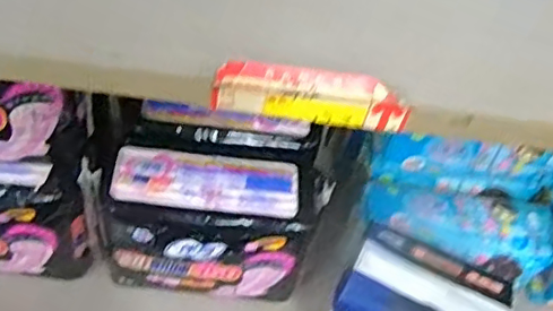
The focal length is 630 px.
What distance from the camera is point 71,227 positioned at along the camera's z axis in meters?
0.488

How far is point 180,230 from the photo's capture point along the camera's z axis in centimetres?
47.5

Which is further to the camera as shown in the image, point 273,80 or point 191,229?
point 191,229

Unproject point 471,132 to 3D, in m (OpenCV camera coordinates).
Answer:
(0.087, -0.010, 0.301)

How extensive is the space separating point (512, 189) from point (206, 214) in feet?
0.919

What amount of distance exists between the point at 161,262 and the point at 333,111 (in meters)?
0.259

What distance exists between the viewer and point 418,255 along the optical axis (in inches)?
19.24

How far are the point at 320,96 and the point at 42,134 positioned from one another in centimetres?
23.9

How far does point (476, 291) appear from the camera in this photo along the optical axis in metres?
0.470

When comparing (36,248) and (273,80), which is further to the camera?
(36,248)

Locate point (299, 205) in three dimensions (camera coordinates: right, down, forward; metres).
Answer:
(0.016, 0.038, 0.487)

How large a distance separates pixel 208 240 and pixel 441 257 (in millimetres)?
174

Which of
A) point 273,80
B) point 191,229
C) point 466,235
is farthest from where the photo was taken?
point 466,235

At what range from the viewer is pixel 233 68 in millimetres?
278

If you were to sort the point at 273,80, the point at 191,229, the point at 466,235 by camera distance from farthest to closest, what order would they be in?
1. the point at 466,235
2. the point at 191,229
3. the point at 273,80

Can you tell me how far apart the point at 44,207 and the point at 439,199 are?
32.5cm

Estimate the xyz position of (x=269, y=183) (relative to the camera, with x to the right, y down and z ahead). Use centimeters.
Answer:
(-0.7, 2.2, 49.4)

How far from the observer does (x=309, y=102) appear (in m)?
0.292

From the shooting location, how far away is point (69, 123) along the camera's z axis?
45.6cm

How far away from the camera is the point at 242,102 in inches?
11.49

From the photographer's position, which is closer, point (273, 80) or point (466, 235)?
point (273, 80)

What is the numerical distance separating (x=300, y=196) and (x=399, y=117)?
7.98 inches

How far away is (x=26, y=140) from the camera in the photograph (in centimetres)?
43.7
